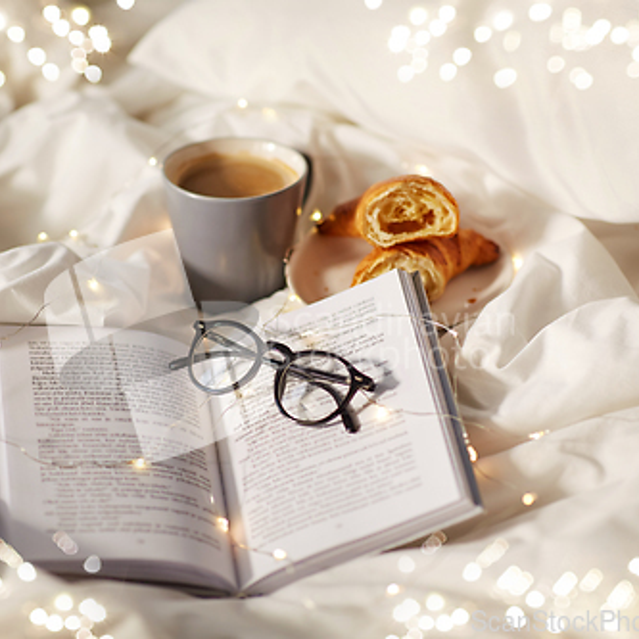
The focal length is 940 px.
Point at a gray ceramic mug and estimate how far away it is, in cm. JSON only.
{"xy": [235, 213], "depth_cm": 70.0}
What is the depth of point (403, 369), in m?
0.62
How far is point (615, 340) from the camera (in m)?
0.62
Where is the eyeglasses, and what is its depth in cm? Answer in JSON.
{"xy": [292, 377], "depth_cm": 63.9}
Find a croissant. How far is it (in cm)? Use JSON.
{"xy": [430, 260], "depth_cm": 68.6}
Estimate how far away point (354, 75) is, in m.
0.79
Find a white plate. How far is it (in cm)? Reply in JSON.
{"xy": [346, 254], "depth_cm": 77.4}
